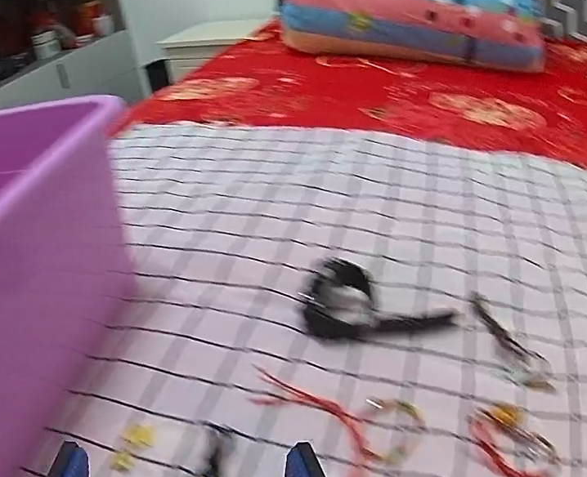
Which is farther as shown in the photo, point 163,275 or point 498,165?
point 498,165

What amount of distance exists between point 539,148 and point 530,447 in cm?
57.2

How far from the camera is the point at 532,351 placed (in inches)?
15.30

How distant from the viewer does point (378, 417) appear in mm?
342

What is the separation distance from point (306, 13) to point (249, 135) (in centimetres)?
52.6

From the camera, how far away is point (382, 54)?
116.2 centimetres

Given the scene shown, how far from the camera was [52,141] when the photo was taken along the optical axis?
0.428 meters

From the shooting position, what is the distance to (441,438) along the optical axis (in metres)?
0.325

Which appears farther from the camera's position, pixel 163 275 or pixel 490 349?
pixel 163 275

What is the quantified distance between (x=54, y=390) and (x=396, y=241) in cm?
36.0

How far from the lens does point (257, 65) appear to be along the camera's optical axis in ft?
3.903

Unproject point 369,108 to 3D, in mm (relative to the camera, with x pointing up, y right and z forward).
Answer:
(237, 143, 887)

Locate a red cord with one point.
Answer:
(317, 402)

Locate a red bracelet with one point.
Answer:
(511, 443)

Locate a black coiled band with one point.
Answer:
(339, 296)

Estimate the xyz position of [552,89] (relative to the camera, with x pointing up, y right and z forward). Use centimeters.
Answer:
(37.4, 62.0, 104.5)

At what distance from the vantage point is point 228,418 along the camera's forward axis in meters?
0.340

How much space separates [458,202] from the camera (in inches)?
23.13

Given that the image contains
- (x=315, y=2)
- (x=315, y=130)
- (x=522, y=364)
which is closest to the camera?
(x=522, y=364)

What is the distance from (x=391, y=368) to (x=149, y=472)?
0.199m
